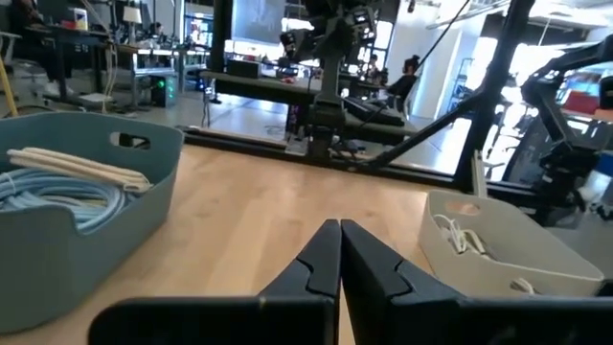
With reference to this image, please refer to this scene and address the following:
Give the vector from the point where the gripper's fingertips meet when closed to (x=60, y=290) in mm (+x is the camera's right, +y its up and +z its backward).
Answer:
(-215, -76, -143)

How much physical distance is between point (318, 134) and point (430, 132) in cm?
26.7

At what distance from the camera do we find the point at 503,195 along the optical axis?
773 millimetres

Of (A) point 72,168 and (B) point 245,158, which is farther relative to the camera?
(B) point 245,158

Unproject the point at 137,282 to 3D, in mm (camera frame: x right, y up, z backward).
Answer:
(-175, -109, -313)

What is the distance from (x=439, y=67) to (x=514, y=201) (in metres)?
4.25

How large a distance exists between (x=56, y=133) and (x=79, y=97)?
380.4cm

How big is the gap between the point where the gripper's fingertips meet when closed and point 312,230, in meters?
0.36

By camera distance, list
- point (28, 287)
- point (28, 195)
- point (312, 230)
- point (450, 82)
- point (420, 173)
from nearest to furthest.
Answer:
point (28, 287) → point (28, 195) → point (312, 230) → point (420, 173) → point (450, 82)

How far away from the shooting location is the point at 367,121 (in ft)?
2.65

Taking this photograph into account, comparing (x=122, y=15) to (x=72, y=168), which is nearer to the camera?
(x=72, y=168)

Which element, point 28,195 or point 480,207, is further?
point 480,207

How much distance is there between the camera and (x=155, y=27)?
376.1cm

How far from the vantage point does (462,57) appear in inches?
172.77

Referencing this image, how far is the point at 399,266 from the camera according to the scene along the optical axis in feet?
0.23

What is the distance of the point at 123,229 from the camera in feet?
1.02

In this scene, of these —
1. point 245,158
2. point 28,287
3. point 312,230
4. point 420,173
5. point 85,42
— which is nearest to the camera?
point 28,287

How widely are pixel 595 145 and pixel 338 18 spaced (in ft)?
2.27

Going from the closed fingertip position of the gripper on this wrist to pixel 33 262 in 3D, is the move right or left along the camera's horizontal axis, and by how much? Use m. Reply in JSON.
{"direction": "left", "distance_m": 0.212}

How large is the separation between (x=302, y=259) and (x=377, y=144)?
804 millimetres

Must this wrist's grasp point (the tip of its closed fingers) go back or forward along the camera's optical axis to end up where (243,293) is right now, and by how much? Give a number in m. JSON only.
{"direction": "forward", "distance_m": 0.212}

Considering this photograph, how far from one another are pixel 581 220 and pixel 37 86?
4658 mm

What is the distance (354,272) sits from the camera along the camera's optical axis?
0.08m

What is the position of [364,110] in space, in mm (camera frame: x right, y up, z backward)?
(153, 180, -859)

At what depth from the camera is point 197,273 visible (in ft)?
1.11

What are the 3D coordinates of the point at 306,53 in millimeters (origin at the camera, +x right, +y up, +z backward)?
(-5, 217, -549)

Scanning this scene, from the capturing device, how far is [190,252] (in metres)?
0.37
